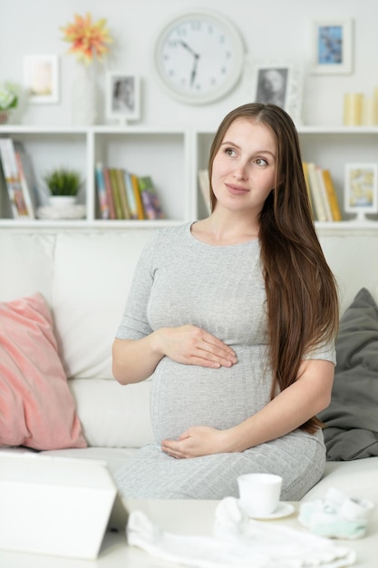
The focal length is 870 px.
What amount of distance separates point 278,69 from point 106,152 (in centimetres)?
83

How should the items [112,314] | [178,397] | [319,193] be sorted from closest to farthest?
[178,397], [112,314], [319,193]

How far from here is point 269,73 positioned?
11.9ft

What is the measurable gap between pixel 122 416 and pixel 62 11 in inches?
85.9

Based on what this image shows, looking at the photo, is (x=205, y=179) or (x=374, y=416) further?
(x=205, y=179)

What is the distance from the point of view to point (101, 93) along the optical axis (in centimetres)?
384

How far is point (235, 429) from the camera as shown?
5.40 feet

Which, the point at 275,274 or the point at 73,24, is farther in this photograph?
the point at 73,24

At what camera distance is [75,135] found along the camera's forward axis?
3842 millimetres

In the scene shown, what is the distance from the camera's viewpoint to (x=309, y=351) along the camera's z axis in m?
1.75

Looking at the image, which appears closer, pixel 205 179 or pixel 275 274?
pixel 275 274

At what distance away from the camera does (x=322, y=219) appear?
359 cm

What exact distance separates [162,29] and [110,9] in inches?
10.2

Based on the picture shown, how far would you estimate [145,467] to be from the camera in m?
1.66

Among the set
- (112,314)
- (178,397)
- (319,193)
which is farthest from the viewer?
(319,193)

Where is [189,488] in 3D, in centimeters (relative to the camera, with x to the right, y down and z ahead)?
(0, 35, 149)

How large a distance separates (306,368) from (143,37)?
2432 mm

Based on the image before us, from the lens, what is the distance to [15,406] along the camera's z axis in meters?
2.18

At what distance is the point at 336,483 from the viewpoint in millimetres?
1656

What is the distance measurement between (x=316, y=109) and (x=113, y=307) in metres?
1.75

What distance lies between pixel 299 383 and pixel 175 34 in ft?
7.93

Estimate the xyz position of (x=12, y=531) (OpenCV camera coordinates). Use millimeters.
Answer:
(-214, 299, 1058)

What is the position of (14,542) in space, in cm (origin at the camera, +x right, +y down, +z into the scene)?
(-21, 31, 106)
